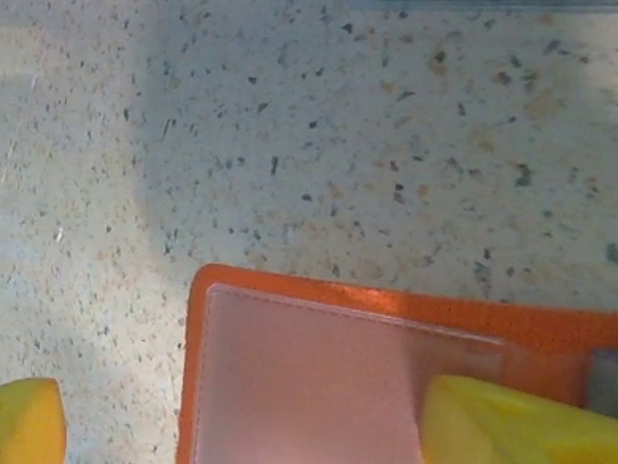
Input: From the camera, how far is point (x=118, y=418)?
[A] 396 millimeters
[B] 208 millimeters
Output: B
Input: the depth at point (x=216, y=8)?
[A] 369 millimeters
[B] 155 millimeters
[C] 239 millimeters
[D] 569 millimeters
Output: B
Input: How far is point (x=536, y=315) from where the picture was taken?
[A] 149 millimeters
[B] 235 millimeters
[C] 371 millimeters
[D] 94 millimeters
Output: D
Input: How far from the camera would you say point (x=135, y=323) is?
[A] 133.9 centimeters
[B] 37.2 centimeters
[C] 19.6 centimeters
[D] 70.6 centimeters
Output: C
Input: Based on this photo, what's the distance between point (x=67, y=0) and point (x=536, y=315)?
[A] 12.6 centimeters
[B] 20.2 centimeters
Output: B
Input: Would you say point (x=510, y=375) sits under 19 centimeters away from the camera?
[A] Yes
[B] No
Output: A
